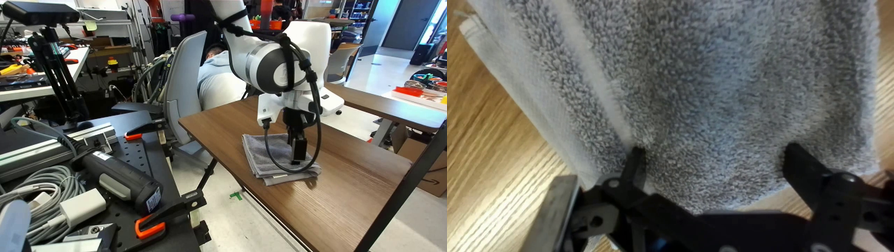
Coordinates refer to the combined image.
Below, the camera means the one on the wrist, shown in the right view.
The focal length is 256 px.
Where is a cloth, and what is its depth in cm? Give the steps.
Location: (712, 80)
Edge pixels: (519, 106), (874, 106)
Size in the image = 874 - 519 = 355 px
Actual size ~ 20.1 cm
Distance from the camera = focal length * actual size / size in the image = 256 * 20.1 / 355 = 14.5 cm
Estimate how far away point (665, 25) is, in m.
0.128
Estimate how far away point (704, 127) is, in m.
0.150
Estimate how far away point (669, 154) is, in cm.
15.7
